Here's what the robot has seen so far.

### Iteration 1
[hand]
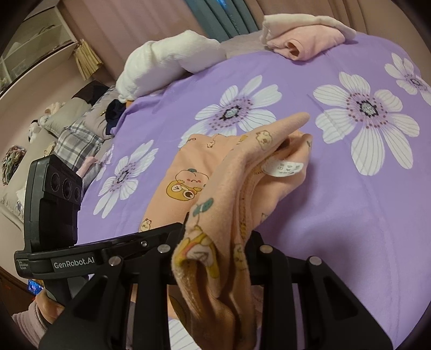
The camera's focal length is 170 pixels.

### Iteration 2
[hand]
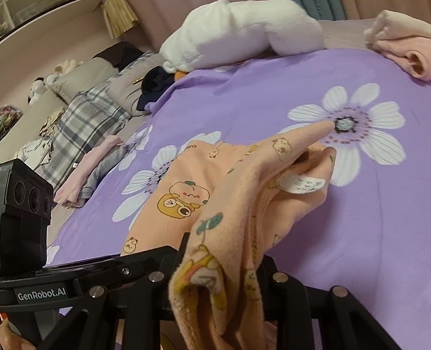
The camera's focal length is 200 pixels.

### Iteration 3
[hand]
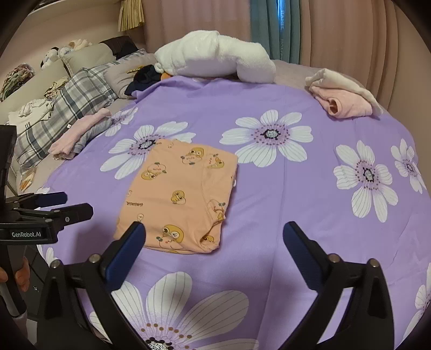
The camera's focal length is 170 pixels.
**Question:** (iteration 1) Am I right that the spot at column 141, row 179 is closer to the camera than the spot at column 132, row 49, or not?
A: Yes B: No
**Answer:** A

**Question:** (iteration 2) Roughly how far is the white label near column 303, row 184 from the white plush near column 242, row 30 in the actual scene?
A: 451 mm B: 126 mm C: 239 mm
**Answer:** A

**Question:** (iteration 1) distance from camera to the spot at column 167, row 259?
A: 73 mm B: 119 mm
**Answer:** A

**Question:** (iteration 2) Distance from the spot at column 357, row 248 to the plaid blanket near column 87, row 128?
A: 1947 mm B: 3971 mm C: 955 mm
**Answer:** C

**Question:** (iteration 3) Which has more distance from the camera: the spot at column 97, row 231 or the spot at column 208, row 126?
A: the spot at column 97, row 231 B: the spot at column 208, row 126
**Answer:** B

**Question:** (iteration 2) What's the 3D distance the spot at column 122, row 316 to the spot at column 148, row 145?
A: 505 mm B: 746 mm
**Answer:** A

